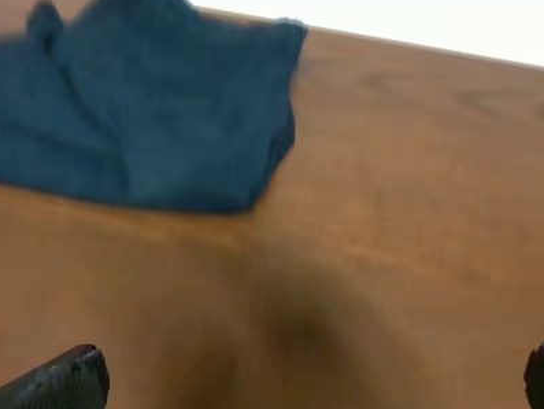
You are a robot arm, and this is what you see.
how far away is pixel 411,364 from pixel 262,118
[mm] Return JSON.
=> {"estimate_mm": 220}
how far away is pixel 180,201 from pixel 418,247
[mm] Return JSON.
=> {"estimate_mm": 189}
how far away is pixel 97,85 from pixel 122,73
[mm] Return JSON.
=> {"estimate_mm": 26}
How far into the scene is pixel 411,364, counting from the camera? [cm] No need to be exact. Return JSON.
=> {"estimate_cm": 29}
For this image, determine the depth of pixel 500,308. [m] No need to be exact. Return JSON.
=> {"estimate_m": 0.32}
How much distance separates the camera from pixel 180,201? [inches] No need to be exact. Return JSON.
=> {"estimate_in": 13}
